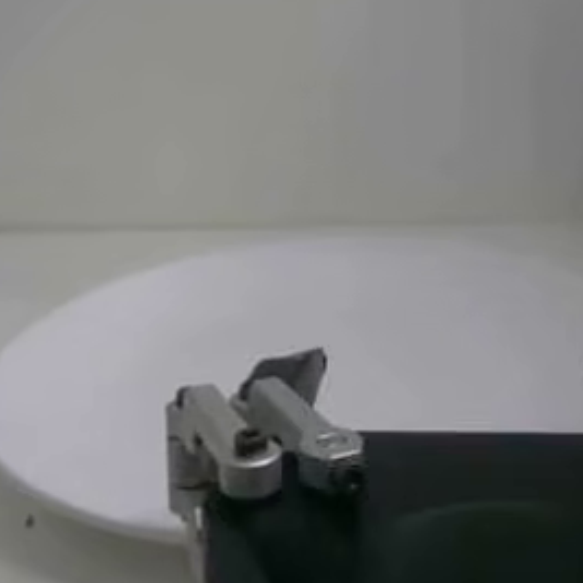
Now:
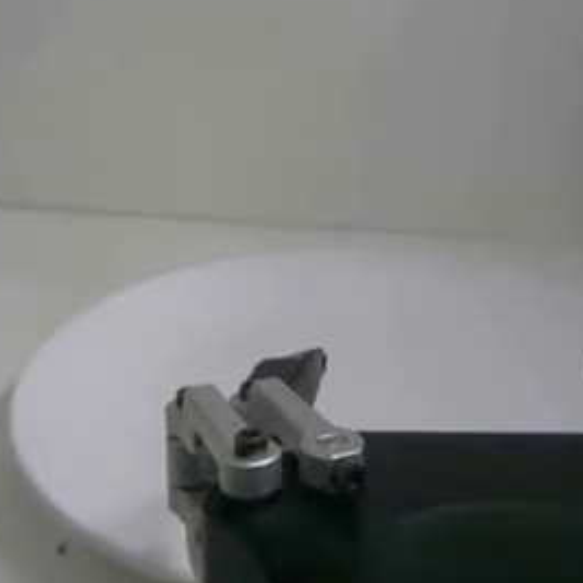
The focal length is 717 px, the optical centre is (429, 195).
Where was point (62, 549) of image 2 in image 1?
[30, 521]
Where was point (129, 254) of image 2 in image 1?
[109, 261]
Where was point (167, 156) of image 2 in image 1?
[141, 165]
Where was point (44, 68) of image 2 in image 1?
[14, 90]
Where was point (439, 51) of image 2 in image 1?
[398, 39]
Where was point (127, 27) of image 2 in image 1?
[91, 42]
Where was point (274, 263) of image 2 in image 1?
[245, 254]
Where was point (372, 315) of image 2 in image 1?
[343, 295]
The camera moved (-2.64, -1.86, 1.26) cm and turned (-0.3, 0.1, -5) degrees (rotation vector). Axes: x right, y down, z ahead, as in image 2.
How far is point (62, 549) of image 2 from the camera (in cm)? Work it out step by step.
In image 1: (30, 521)
Lens distortion: small
Corrected for the turn = (30, 521) rotated by (0.3, -0.1, 5) degrees = (3, 481)
Shift in y = 481 - 549 = -68 px
Pixels from centre = 481 - 195 = 286 px
Depth = (focal length · move down - pixels from centre · move ahead) / shift = (717 · (-1.86) - 286 · 1.26) / (-68) = (-1333.62 - 360.36) / (-68) = -1693.98 / (-68) = 24.9 cm
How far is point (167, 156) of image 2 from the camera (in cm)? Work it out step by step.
In image 1: (141, 165)
Lens distortion: small
Corrected for the turn = (141, 165) rotated by (0.3, -0.1, 5) degrees = (143, 136)
Shift in x = 143 - 167 = -24 px
Pixels from centre = 143 - 429 = -286 px
Depth = (focal length · move right - pixels from centre · move ahead) / shift = (717 · (-2.64) - (-286) · 1.26) / (-24) = (-1892.88 - (-360.36)) / (-24) = -1532.52 / (-24) = 63.9 cm
